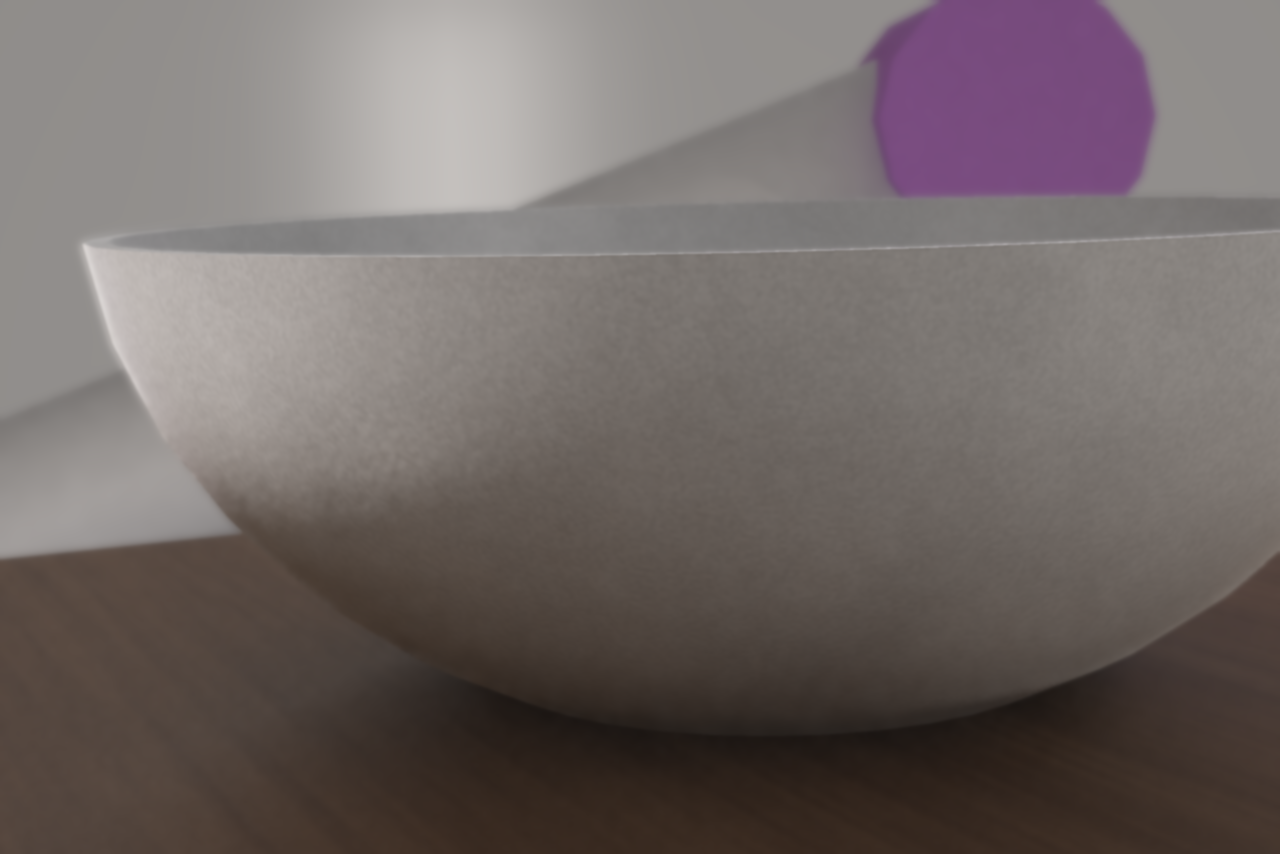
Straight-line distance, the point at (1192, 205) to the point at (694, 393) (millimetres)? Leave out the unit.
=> 161
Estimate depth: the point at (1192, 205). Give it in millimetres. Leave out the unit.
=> 332
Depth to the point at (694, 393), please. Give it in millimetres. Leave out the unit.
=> 199
